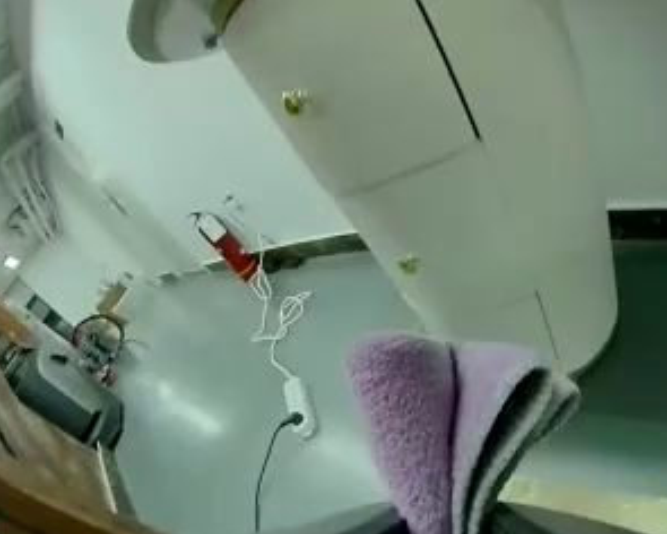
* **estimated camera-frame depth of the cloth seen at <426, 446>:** 8 centimeters
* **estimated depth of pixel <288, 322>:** 137 centimeters
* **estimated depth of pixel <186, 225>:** 246 centimeters
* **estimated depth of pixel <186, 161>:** 186 centimeters
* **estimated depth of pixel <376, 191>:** 38 centimeters
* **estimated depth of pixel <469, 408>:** 8 centimeters
